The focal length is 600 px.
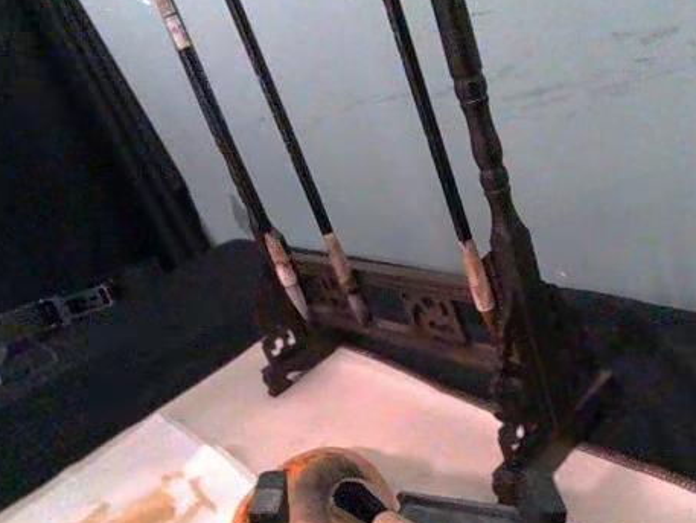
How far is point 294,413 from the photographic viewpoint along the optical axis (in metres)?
0.467

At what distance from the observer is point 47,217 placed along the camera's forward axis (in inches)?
40.71

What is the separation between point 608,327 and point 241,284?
1.685 feet

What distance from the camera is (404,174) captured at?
583 mm

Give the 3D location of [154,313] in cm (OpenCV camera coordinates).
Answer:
(-26.5, 7.2, 83.4)

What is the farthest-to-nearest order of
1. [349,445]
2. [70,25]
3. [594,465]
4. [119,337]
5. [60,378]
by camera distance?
[70,25] > [119,337] > [60,378] > [349,445] > [594,465]

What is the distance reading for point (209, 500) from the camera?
399mm

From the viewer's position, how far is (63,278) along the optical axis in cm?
104.6

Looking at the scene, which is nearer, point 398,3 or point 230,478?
point 398,3

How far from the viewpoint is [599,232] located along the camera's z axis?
429mm

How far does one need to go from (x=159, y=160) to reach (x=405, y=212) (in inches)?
25.31

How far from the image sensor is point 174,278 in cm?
96.0

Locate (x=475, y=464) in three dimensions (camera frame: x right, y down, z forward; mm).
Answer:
(75, 118, 339)

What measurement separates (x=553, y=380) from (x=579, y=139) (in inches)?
7.22

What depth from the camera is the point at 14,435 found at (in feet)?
2.103

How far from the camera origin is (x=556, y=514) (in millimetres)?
141

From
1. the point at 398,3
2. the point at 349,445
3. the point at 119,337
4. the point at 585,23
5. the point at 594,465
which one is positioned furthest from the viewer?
the point at 119,337

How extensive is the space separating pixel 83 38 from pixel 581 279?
3.077 ft

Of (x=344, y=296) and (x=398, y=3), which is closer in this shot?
(x=398, y=3)

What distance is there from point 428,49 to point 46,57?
0.815 metres

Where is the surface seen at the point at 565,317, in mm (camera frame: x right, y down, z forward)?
(114, 30, 307)

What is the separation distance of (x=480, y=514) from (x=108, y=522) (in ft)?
0.976

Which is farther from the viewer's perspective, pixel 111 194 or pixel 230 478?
pixel 111 194
